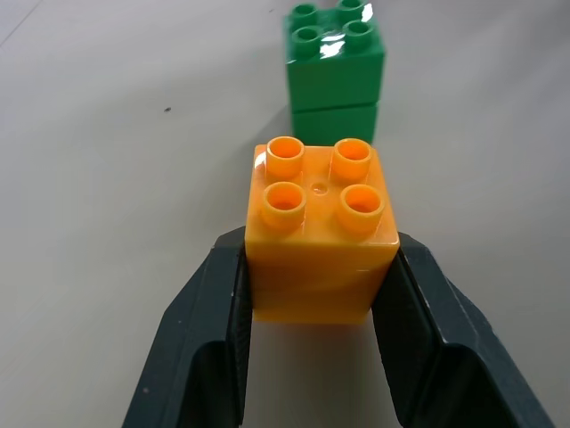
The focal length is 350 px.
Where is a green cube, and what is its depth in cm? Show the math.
Pixel: (335, 68)
Endpoints: (287, 59), (383, 49)
Size in pixels = √((383 − 287)² + (59 − 49)²) = 97 px
Physical size ≈ 3.1 cm
Distance from the camera = focal length × physical size ÷ size in pixels = 350 × 3.1 ÷ 97 = 11.2 cm
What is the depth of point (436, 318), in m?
0.061
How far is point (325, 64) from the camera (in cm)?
11.4
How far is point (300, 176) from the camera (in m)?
0.086
